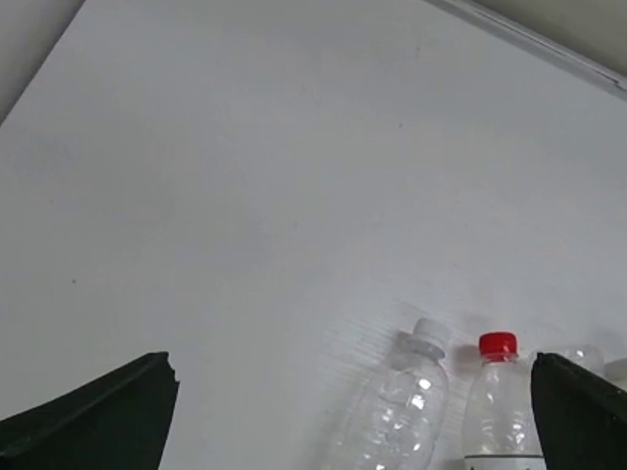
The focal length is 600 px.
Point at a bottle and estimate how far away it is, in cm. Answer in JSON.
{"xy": [381, 452], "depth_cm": 48.4}
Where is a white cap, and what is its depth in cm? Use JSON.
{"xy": [428, 330], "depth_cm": 49.2}
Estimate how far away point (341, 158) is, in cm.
55.2
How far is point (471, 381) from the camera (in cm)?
52.4
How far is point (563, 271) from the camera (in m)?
0.579
